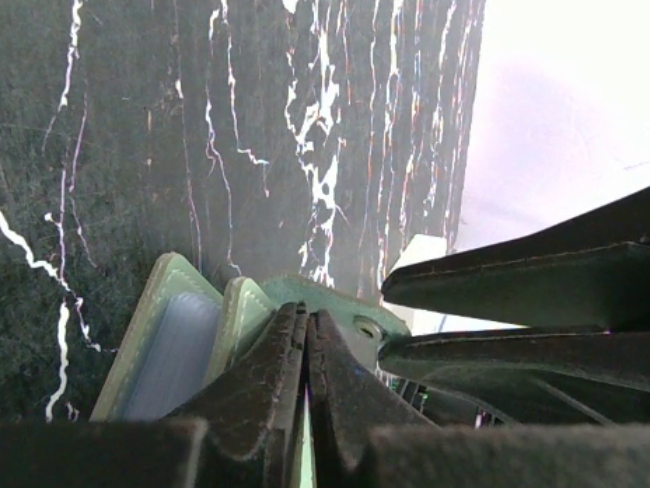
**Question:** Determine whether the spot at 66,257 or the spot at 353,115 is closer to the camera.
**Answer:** spot at 66,257

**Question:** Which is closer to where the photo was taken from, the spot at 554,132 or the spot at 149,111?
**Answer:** spot at 149,111

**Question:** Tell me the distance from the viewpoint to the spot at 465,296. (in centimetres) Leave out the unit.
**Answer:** 15.9

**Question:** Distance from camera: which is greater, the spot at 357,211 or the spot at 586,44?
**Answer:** spot at 586,44

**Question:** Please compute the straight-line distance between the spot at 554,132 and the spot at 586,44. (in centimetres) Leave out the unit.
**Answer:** 9.9

